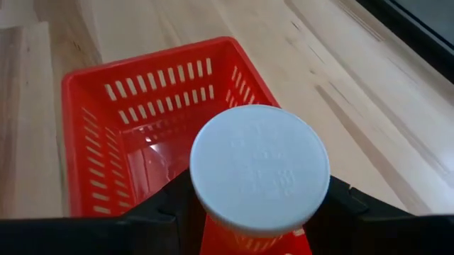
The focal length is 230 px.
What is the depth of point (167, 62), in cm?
15.4
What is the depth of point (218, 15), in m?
0.267
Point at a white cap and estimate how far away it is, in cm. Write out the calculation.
Pixel: (259, 166)
Edges: (190, 170), (329, 170)
Apparent size = 329 − 190 = 139 px
Actual size ≈ 4.3 cm
Distance from the camera = focal length × actual size / apparent size = 230 × 4.3 / 139 = 7.1 cm
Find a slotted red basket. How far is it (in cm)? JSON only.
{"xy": [142, 100], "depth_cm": 16.6}
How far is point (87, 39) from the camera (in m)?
0.235
